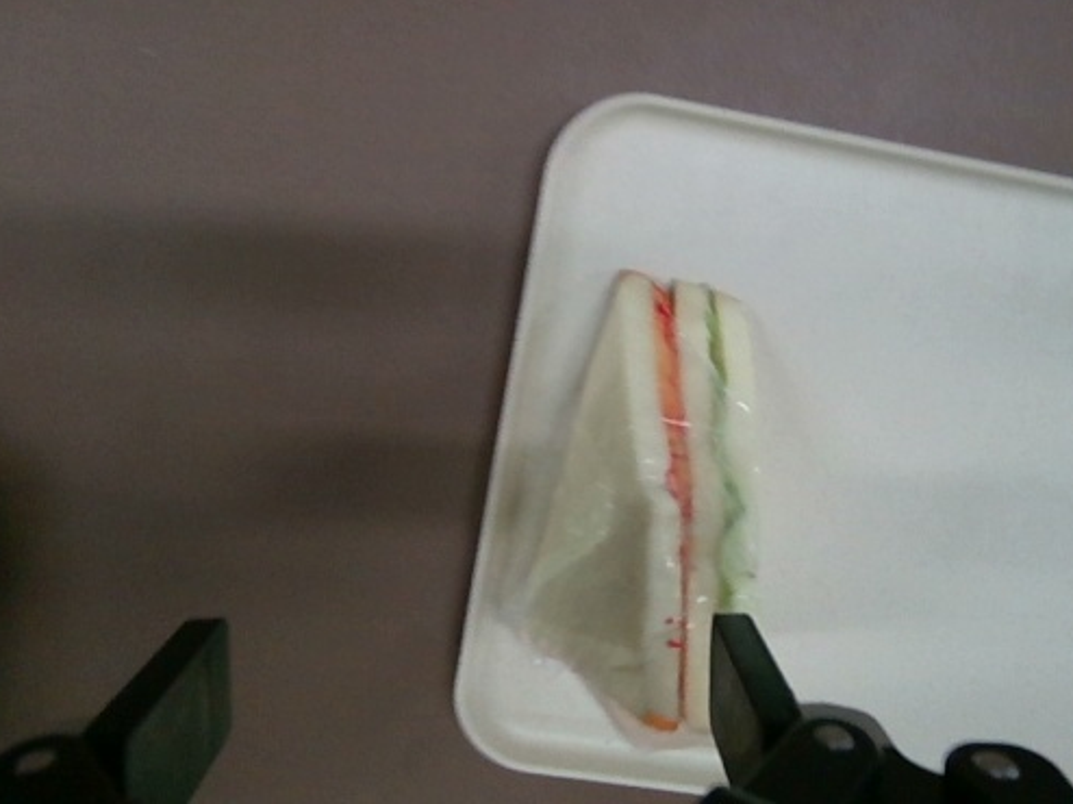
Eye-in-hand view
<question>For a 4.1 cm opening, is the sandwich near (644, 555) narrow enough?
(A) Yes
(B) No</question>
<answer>B</answer>
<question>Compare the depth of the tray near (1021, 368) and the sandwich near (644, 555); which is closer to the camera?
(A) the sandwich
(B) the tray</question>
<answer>A</answer>
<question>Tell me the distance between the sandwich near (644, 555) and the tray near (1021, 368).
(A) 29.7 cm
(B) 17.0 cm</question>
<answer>B</answer>
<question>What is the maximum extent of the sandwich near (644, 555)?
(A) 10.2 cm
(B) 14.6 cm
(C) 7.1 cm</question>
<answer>B</answer>
